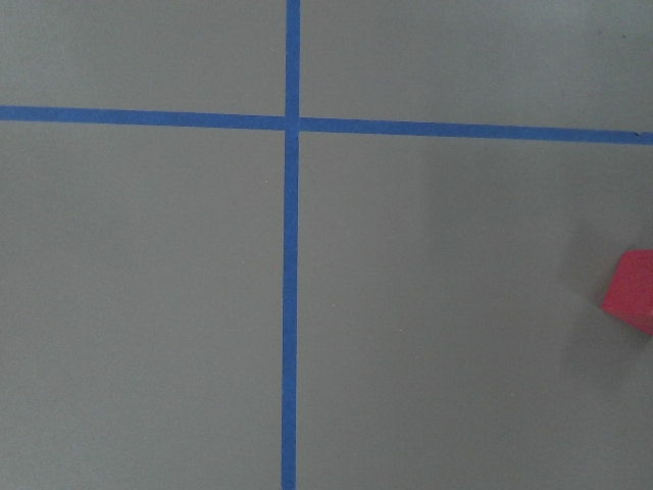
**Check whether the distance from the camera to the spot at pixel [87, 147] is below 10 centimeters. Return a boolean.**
False

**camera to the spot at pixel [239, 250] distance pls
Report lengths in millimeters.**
337 millimeters.

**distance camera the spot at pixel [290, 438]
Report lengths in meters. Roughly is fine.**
0.34 meters.

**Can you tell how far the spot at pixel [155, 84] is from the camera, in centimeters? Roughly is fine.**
33 centimeters.

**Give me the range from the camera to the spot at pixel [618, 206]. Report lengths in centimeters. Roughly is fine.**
37 centimeters.

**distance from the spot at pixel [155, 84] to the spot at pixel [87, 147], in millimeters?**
65 millimeters.

